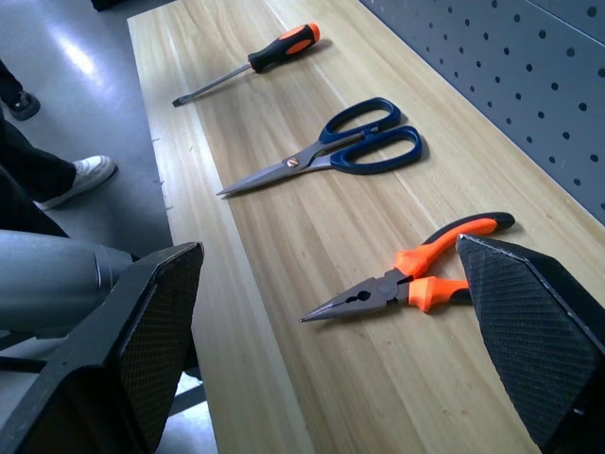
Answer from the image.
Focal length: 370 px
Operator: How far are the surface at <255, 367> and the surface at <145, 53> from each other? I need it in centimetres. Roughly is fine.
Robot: roughly 44 centimetres
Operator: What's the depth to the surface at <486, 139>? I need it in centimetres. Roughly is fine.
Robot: That's 31 centimetres.
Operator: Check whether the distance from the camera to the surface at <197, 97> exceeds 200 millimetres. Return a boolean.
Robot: True
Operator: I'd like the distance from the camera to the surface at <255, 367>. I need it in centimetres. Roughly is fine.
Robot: Its depth is about 25 centimetres.
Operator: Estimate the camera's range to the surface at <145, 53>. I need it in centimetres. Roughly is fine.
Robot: The camera is 50 centimetres from the surface at <145, 53>.
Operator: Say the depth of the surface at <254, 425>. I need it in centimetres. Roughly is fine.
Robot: The surface at <254, 425> sits about 23 centimetres away.
